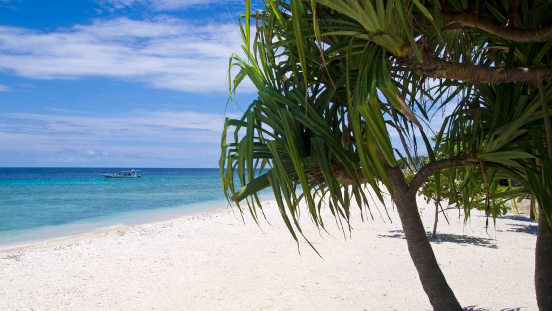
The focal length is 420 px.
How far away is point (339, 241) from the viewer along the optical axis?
7367 millimetres

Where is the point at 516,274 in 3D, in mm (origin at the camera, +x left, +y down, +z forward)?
(-2755, 1357, 4852)

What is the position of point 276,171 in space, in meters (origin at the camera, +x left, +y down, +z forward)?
(0.00, 0.07, 1.79)

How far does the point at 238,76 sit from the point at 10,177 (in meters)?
64.2

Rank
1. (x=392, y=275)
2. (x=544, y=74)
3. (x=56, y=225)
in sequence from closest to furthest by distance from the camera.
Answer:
(x=544, y=74) < (x=392, y=275) < (x=56, y=225)

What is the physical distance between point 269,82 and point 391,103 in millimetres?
862

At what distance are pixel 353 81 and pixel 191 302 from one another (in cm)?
329

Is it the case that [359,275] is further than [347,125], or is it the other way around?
[359,275]

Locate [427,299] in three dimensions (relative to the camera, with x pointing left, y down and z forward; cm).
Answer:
(-145, 138, 404)

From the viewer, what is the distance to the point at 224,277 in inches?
209

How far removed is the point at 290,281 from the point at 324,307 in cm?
102

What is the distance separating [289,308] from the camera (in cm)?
401

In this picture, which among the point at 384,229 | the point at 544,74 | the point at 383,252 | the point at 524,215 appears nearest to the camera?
the point at 544,74

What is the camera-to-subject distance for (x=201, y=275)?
17.9 feet

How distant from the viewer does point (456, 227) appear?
8.18 meters

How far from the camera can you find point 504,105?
204cm

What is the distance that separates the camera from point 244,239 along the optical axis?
7.96 metres

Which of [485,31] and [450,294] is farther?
[450,294]

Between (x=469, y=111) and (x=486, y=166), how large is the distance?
33cm

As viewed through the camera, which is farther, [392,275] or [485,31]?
[392,275]

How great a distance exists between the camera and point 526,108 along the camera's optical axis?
1.94 metres

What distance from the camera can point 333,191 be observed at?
1788mm

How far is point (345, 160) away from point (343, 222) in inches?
313
